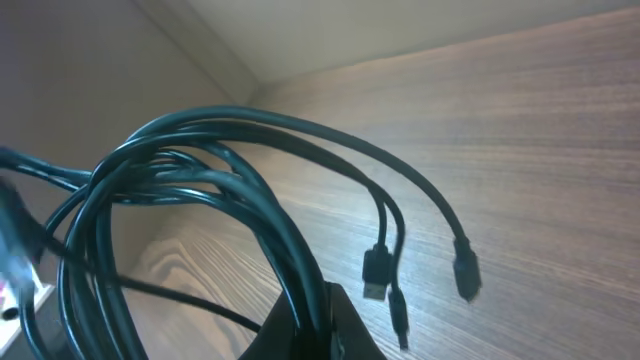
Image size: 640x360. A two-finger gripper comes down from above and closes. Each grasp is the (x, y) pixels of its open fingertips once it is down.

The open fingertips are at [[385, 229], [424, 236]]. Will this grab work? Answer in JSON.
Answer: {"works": true}

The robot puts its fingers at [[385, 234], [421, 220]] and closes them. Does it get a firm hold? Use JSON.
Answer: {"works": true}

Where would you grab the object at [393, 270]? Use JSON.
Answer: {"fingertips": [[392, 237], [416, 233]]}

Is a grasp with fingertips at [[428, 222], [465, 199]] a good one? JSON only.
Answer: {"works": true}

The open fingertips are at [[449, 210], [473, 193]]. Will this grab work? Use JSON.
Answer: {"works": false, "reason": "finger_hits_object"}

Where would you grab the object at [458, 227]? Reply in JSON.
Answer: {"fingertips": [[427, 209], [451, 194]]}

